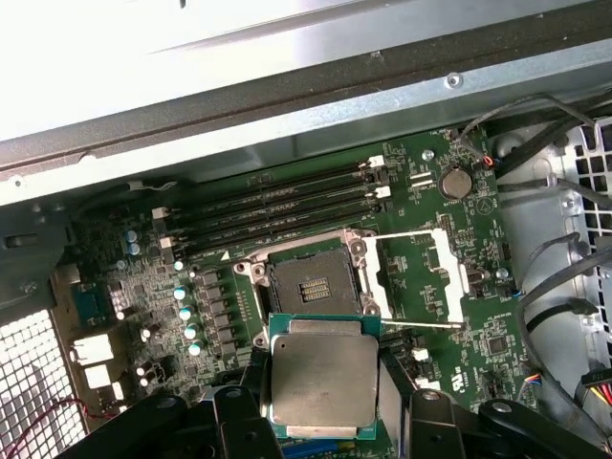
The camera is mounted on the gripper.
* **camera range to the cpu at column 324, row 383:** 14.9 centimetres
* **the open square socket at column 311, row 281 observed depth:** 27.0 centimetres
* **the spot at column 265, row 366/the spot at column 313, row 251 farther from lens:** The spot at column 313, row 251
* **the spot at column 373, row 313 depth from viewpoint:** 27.2 centimetres
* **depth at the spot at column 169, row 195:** 26.6 centimetres
